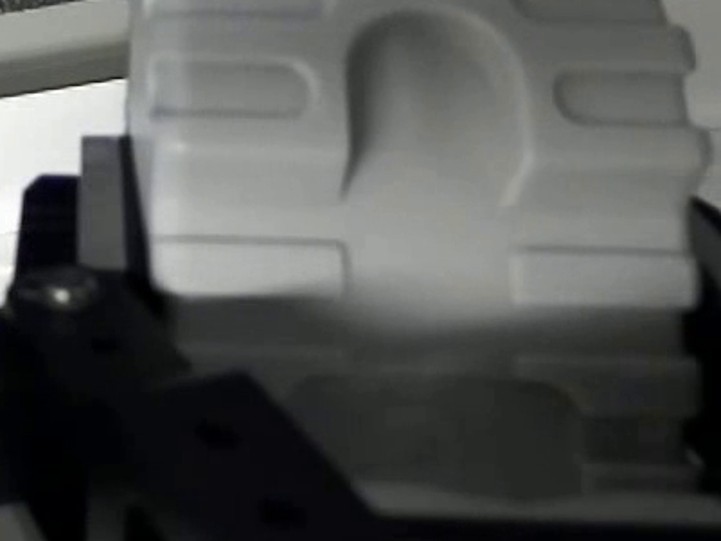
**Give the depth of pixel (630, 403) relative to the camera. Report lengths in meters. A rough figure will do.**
0.15 meters

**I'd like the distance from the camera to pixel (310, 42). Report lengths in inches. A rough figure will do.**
6 inches

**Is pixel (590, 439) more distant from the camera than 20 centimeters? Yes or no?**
no

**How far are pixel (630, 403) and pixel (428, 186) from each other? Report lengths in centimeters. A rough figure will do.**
3 centimeters

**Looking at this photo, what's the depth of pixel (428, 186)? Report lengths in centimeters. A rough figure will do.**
15 centimeters

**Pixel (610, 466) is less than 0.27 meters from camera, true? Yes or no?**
yes

